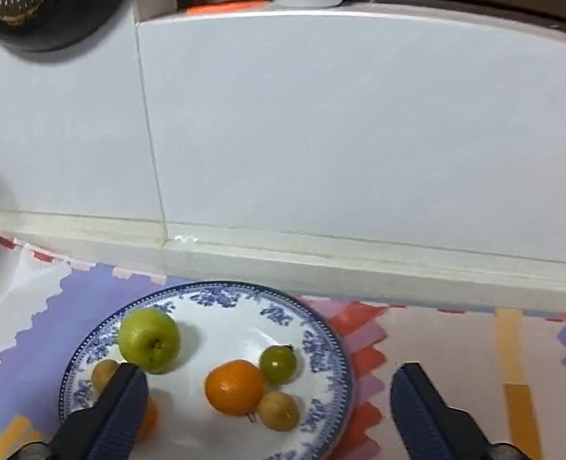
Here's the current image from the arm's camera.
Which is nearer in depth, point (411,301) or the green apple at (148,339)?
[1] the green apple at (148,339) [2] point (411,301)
1

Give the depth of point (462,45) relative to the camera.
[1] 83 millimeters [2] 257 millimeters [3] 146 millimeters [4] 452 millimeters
2

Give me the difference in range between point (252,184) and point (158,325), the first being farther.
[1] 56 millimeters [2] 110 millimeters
1

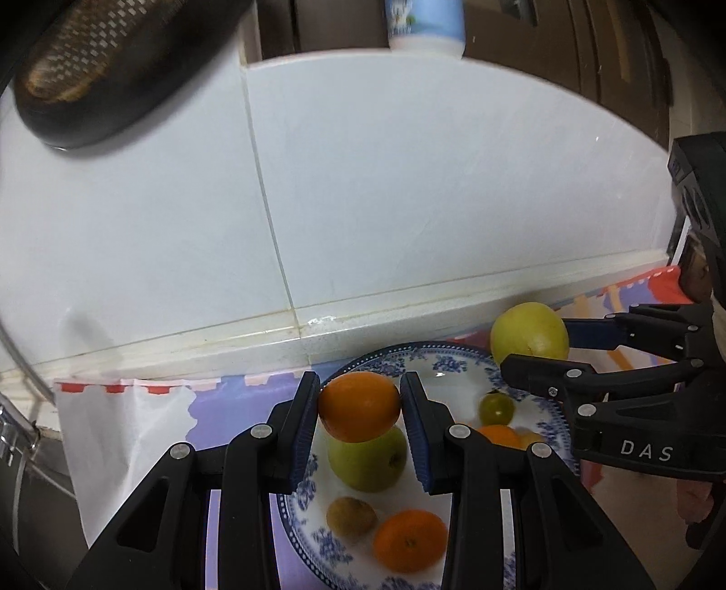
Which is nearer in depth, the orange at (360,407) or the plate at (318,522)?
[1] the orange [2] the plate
1

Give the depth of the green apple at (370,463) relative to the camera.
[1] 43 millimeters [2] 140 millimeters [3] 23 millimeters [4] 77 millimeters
2

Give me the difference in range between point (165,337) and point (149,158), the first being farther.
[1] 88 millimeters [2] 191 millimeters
1

